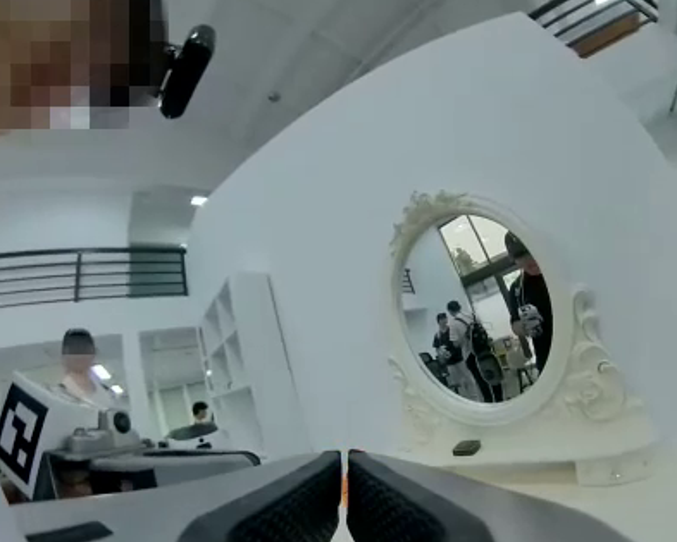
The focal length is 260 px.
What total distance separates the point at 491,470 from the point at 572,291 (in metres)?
0.48

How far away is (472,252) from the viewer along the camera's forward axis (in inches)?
27.55

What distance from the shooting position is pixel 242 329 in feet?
4.02

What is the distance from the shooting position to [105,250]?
264.6 centimetres

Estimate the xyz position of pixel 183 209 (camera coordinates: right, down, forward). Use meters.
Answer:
(-2.311, -0.994, 3.656)

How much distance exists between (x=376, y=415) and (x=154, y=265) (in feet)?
10.44

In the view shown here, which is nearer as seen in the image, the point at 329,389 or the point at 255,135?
the point at 329,389

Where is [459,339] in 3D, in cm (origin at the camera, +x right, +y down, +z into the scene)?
(35.6, 19.4, 70.2)

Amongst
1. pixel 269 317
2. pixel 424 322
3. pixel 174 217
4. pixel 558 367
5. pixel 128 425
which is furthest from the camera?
pixel 174 217

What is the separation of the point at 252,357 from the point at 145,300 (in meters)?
2.29

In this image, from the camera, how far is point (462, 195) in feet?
2.28

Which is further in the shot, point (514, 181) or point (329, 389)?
point (329, 389)

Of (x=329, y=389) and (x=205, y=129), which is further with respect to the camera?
(x=205, y=129)

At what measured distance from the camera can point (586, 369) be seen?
16.75 inches

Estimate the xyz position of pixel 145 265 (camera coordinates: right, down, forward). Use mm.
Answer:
(-2326, -141, 2792)

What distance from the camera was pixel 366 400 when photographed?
87.5cm

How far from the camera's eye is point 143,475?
0.09 meters

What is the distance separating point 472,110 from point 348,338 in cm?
86.8

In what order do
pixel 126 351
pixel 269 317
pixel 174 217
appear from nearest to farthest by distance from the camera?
pixel 269 317
pixel 126 351
pixel 174 217

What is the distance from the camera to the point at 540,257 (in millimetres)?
544

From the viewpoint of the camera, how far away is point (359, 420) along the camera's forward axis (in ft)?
2.90

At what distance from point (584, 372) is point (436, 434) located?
1.522 ft

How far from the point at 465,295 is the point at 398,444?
557mm
